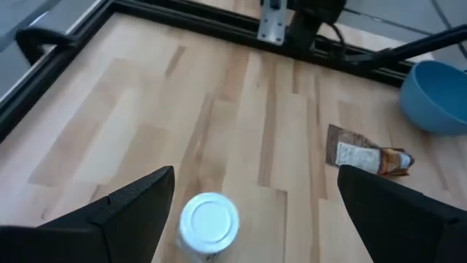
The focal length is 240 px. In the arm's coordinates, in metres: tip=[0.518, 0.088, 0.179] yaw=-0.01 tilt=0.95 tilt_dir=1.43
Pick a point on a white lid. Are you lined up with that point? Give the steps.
White lid: at (209, 218)
Going straight down, the gripper lands at: (229, 220)
Offset right in the image ~ -0.016 m
Offset up in the image ~ 0.001 m
Image right, in the arm's axes = (cos(yaw), sin(yaw)) = (cos(-0.01), sin(-0.01)) = (1.000, -0.010)
Image up, in the arm's axes = (-sin(yaw), cos(yaw)) = (0.010, 1.000)
Move = offset right * image right + offset up * image up = -0.016 * (1.000, -0.010) + 0.001 * (0.010, 1.000) = (-0.016, 0.001) m
Target = tip + move = (0.518, 0.088) + (-0.016, 0.001) = (0.502, 0.089) m
Distance to move = sqrt((-0.016)**2 + 0.001**2) = 0.016 m
Lined up (within 0.02 m)? 0.016 < 0.02, so yes
